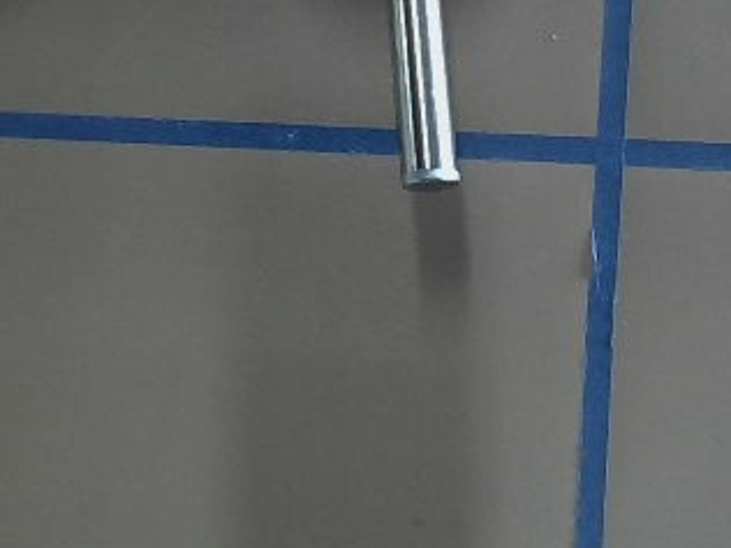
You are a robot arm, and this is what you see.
estimated depth of the spot at pixel (493,516): 15 in
the spot at pixel (290,188)–the spot at pixel (644,502) distance: 7 in
estimated depth of the spot at pixel (336,472): 16 in
Euclidean distance the spot at pixel (336,472) to the spot at pixel (322,169): 4 in
range the spot at pixel (558,308) to the spot at pixel (56,387): 8 in
